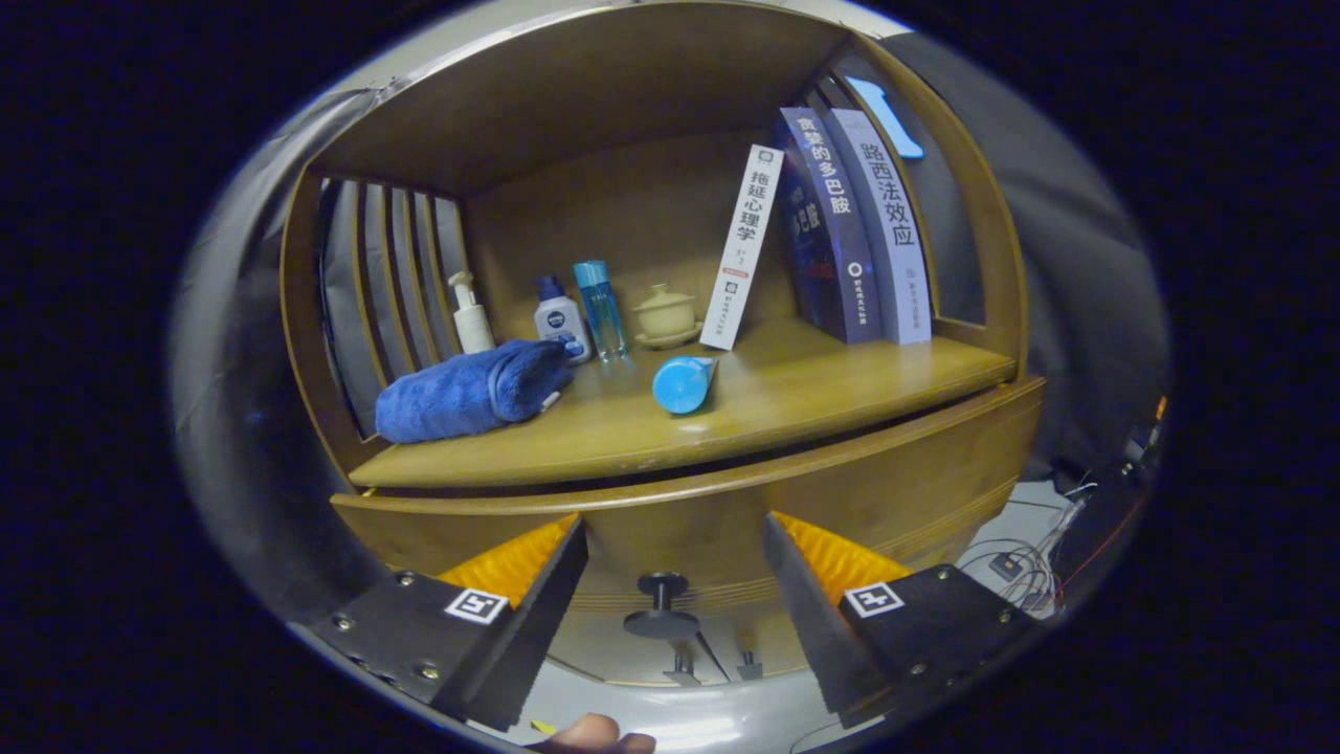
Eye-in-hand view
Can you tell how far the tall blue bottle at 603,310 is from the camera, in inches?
16 in
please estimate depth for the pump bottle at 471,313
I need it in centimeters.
39 cm
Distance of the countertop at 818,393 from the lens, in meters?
0.19 m
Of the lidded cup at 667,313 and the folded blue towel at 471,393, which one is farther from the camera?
The lidded cup
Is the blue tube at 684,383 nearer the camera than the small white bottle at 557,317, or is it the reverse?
The blue tube
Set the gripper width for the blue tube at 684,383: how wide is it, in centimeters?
3 cm
